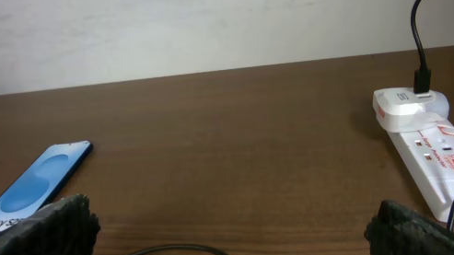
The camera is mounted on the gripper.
[request] Compute the lateral displacement of the phone from the center of the fingertips.
a: right by 253 millimetres
b: left by 253 millimetres
[reply] b
[request] I'd like the distance from the camera to the phone.
a: 776 millimetres
b: 382 millimetres
[reply] b
